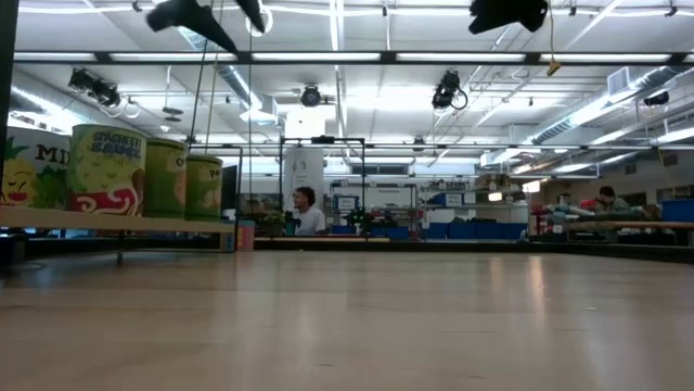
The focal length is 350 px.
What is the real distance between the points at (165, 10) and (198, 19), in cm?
3.9
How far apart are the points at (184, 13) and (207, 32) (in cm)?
3.1
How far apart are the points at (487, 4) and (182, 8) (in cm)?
35.4
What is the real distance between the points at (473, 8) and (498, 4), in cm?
5.4
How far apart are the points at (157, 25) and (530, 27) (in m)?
0.47
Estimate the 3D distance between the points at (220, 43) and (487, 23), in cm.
32.8
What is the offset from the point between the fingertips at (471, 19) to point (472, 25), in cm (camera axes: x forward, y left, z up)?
1.5, -0.6, 0.0
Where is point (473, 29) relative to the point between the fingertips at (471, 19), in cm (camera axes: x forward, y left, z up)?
1.4, -0.7, -0.5
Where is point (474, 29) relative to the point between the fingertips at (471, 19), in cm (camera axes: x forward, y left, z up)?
1.4, -0.8, -0.5
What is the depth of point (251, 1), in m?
0.43
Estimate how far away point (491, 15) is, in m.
0.40
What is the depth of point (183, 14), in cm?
43.0
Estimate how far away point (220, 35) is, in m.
0.46
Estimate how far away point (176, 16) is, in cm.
44.2
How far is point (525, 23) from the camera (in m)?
0.45
